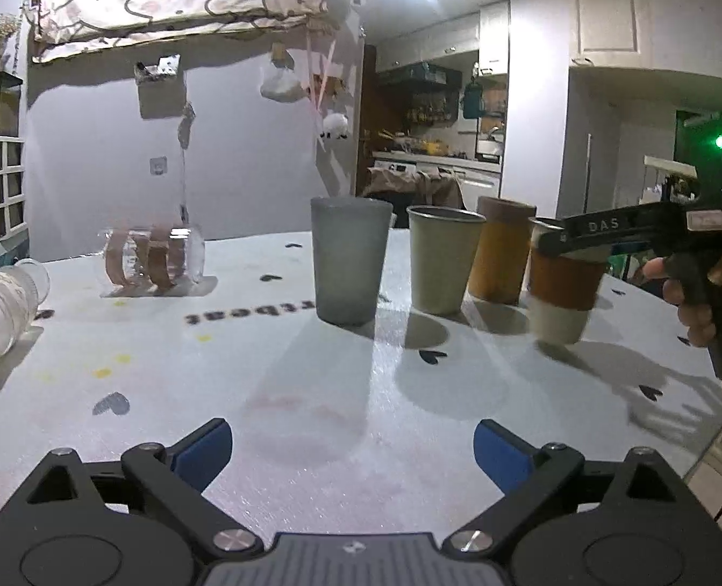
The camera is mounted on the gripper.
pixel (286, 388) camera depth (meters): 0.269
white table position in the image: (300, 395)
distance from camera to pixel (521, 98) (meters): 1.834
